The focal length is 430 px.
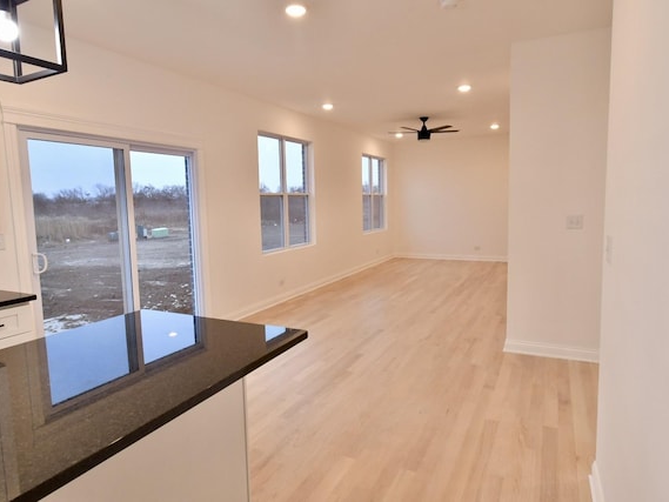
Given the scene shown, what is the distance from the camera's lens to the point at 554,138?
11.4 feet

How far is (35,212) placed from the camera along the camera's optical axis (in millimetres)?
3079

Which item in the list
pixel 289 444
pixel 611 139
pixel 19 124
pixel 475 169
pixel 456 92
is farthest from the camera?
pixel 475 169

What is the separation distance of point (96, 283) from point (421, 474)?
9.49ft

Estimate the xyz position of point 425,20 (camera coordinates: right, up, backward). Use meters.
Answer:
(0.63, 1.62, -3.04)

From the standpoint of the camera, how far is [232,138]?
4.85 m

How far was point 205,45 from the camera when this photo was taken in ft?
11.3

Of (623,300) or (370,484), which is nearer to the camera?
(623,300)

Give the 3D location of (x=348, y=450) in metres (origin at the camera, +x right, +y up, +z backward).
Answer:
(0.08, -1.08, -2.34)

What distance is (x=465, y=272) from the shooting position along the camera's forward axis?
7.81 meters

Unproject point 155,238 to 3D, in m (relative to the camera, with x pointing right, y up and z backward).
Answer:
(-1.69, 0.12, -4.08)

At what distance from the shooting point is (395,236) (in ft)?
32.3

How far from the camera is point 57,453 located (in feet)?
2.59

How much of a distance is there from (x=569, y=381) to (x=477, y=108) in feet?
13.7

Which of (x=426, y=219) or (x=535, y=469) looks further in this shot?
(x=426, y=219)

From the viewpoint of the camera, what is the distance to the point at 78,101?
3.26m

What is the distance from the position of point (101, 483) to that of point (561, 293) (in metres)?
3.57

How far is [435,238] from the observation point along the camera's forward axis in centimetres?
955

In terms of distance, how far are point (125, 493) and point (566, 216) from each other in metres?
3.53

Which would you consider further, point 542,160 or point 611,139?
point 542,160

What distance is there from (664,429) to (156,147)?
4.11m

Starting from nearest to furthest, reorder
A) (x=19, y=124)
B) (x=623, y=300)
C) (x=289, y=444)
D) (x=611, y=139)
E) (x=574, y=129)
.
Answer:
(x=623, y=300) < (x=611, y=139) < (x=289, y=444) < (x=19, y=124) < (x=574, y=129)

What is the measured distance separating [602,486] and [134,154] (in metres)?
3.98
